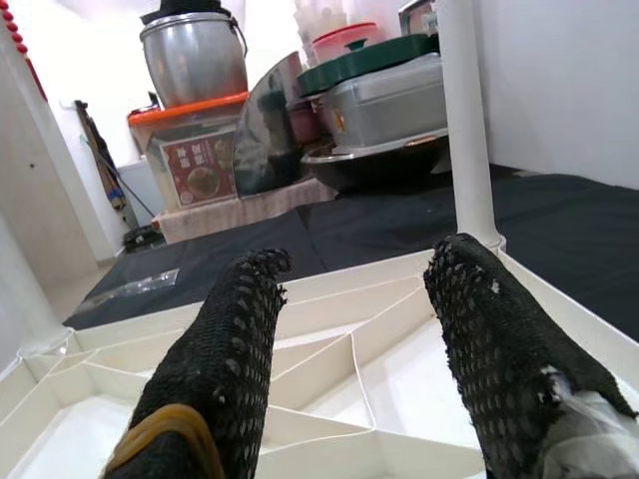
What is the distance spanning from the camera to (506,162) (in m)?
0.756

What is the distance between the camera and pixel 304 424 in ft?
0.792

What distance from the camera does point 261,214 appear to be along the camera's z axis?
106.0 cm

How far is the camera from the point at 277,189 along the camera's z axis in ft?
3.488

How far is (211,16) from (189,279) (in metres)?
0.777

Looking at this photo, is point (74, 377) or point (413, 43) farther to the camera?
point (413, 43)

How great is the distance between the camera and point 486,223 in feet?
1.309

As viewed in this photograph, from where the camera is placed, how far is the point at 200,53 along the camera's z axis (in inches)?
40.29

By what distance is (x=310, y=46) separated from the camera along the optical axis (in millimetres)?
1164

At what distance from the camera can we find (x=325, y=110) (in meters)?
0.913

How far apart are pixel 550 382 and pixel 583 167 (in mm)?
655

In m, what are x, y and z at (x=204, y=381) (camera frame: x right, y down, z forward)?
(-0.018, 0.023, 0.064)

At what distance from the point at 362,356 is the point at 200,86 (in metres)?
0.934

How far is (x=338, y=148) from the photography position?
2.972 feet

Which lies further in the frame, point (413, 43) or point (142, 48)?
point (142, 48)

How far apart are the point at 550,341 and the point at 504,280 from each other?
14 millimetres

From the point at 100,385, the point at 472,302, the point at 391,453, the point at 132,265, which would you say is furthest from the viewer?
the point at 132,265

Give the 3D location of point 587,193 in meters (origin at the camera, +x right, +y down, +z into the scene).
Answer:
(0.368, -0.061, 0.550)

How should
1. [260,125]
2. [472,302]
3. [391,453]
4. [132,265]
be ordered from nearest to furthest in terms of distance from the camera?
1. [472,302]
2. [391,453]
3. [132,265]
4. [260,125]

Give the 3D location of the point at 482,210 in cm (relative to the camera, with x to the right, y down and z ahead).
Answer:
(16.1, -2.7, 39.6)

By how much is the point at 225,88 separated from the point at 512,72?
2.300 feet

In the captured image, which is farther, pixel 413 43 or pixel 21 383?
pixel 413 43

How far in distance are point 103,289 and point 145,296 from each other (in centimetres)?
12.1
